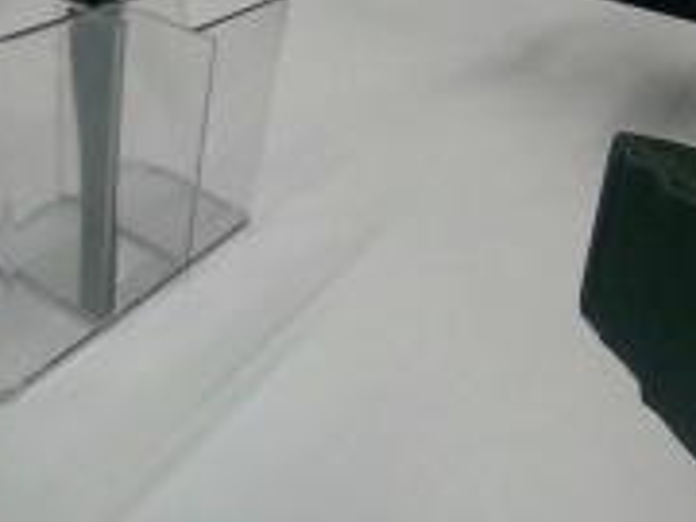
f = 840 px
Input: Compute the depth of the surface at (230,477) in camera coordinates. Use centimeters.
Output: ~21.0 cm
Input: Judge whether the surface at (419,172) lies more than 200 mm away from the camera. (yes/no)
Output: yes
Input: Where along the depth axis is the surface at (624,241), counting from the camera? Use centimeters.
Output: ~10.4 cm
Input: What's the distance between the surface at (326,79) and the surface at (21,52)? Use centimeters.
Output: ~27.5 cm
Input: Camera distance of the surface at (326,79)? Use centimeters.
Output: ~42.6 cm
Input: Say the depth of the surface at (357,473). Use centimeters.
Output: ~22.0 cm
